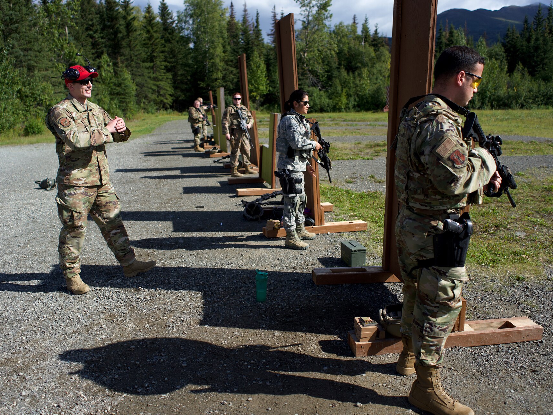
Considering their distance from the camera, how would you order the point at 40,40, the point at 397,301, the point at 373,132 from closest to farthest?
the point at 397,301
the point at 373,132
the point at 40,40

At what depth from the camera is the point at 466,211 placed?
9.27 ft

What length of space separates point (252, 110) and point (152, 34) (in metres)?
55.3

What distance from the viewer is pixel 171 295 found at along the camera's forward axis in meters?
4.59

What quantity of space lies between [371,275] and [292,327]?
129 centimetres

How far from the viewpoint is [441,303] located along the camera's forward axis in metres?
2.60

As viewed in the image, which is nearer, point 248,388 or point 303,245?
point 248,388

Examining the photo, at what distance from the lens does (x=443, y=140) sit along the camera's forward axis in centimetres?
239

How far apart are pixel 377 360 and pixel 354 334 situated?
275 mm

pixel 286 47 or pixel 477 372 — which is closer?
pixel 477 372

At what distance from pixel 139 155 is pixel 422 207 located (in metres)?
16.1

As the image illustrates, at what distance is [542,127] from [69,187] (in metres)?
28.0

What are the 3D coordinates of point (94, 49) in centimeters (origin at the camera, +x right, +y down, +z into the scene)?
(-2049, -1784, 4794)

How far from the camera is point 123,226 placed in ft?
16.0

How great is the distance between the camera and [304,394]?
295cm

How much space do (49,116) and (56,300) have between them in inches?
75.6

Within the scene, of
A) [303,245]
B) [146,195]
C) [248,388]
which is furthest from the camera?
[146,195]

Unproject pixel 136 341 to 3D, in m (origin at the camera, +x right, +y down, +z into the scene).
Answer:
(-1.21, 1.17, 3.69)

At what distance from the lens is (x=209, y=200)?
9.16m

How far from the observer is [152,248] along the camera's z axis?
20.4 ft

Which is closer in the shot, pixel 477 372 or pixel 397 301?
pixel 477 372

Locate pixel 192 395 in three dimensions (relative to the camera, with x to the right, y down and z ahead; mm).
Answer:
(-590, 1313, 2976)

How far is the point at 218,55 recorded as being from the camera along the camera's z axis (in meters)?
62.2
